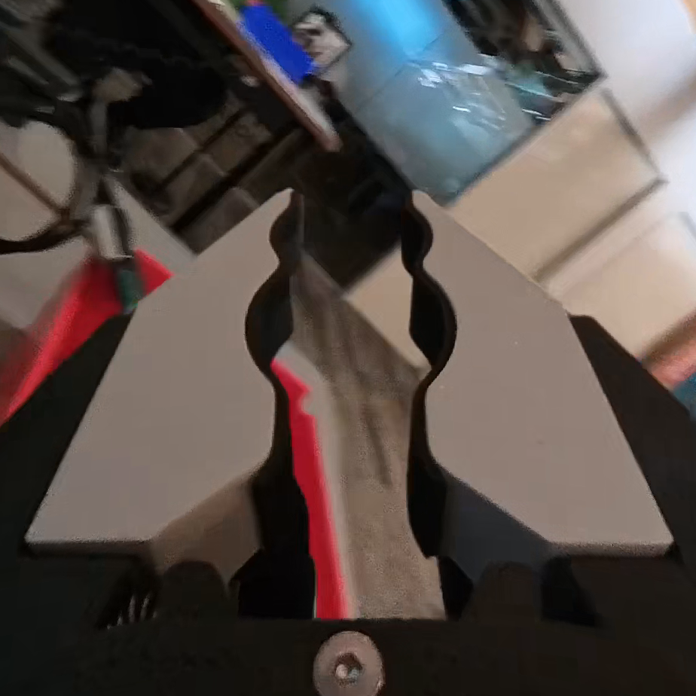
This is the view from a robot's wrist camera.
Q: Which sits in front relative to the camera, the spot at (x=120, y=290) or the spot at (x=89, y=68)?
A: The spot at (x=120, y=290)
Q: Can you tell me whether the spot at (x=47, y=570) or the spot at (x=512, y=300) is closer to the camera?
A: The spot at (x=47, y=570)
Q: Of the spot at (x=523, y=13) and the spot at (x=645, y=411), which sits deeper in the scene?
A: The spot at (x=523, y=13)
